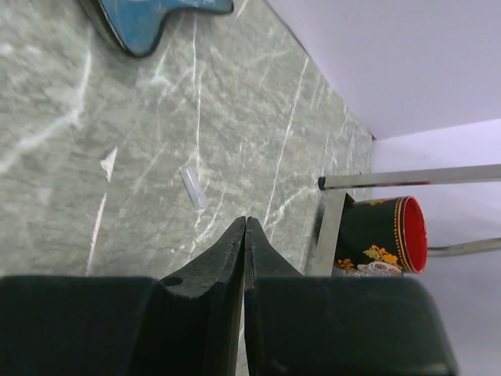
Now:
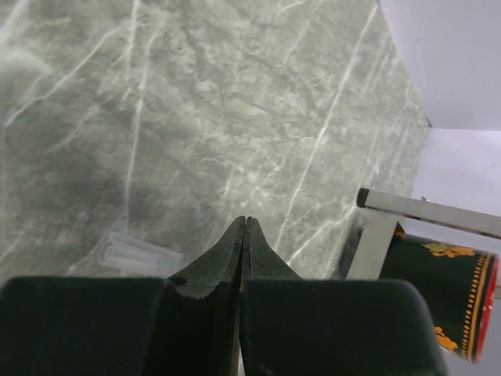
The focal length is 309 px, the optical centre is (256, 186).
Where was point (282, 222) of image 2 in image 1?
[274, 177]
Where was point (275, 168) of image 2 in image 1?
[264, 143]
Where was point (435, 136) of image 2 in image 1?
[379, 145]
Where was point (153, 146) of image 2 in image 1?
[206, 119]
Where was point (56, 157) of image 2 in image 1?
[173, 117]
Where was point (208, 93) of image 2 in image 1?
[225, 98]
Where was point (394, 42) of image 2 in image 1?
[326, 79]
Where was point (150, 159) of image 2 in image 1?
[205, 125]
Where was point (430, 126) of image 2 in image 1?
[374, 138]
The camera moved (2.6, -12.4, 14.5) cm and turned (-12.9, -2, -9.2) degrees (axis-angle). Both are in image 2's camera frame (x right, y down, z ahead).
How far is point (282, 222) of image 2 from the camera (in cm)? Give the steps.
In image 1: (274, 177)
Lens distortion: small
Without the rotation = (274, 177) rotated by (12.9, 2, 9.2) degrees = (293, 110)
Parallax in y = 110 - 222 = -112 px
Pixels from centre = 110 - 186 = -76 px
Depth = (focal length * move down - pixels from centre * move ahead) / parallax = (309 * (-12.4) - (-76) * 14.5) / (-112) = (-3831.6 - (-1102)) / (-112) = -2729.6 / (-112) = 24.4 cm
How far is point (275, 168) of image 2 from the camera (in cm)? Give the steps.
In image 1: (264, 143)
Lens distortion: small
Without the rotation = (264, 143) rotated by (12.9, 2, 9.2) degrees = (289, 72)
Parallax in y = 72 - 168 = -96 px
Pixels from centre = 72 - 186 = -114 px
Depth = (focal length * move down - pixels from centre * move ahead) / parallax = (309 * (-12.4) - (-114) * 14.5) / (-96) = (-3831.6 - (-1653)) / (-96) = -2178.6 / (-96) = 22.7 cm
